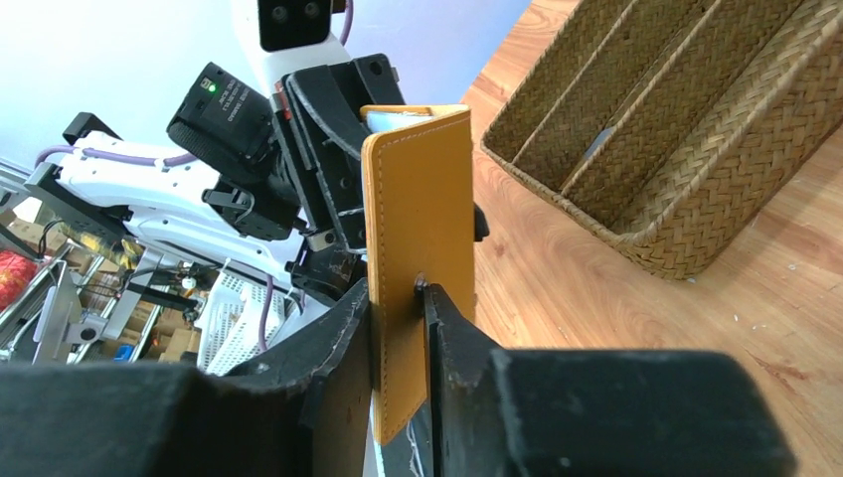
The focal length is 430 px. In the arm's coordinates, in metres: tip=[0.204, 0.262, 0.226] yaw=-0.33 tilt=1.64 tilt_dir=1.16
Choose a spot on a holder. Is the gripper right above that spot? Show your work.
Holder: at (419, 229)
Where the gripper would land: (691, 437)
Gap right in the picture ≈ 0.022 m (measured parallel to the ground, though from here the point appears left of the landing spot)
Gap up in the picture ≈ 0.006 m
Picture right, in the arm's axes = (cos(yaw), sin(yaw)) = (cos(-0.33), sin(-0.33)) = (0.946, -0.324)
Picture up, in the arm's axes = (-sin(yaw), cos(yaw)) = (0.324, 0.946)
Move = gap right · picture right + gap up · picture up = 0.022 · (0.946, -0.324) + 0.006 · (0.324, 0.946) = (0.023, -0.001) m
New position = tip + move = (0.204, 0.262) + (0.023, -0.001) = (0.227, 0.261) m
Distance to move = √(0.023² + (-0.001)²) = 0.023 m
Lined up (within 0.02 m)? 0.023 ≥ 0.02, so no
